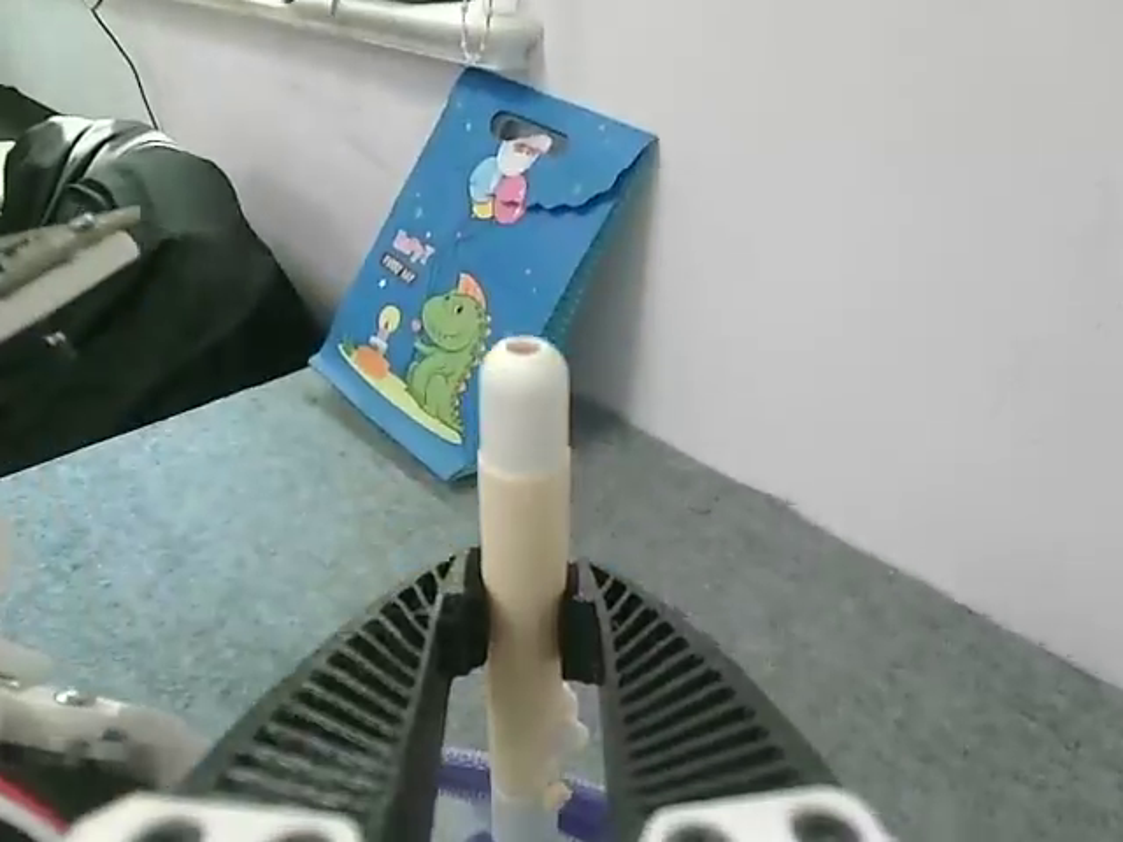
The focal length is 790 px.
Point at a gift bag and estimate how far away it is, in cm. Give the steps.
Position in the image: (500, 246)
Edge pixels: (393, 438), (567, 103)
Span in pixels = sqrt((567 - 393)^2 + (438 - 103)^2) = 377 px
Physical span: about 26.4 cm
Distance = focal length * physical span / span in pixels = 790 * 26.4 / 377 = 55.3 cm
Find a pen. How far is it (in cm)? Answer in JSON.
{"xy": [523, 476], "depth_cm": 11.2}
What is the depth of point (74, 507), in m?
0.511
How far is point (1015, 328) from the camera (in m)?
0.397
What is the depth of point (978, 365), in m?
0.415
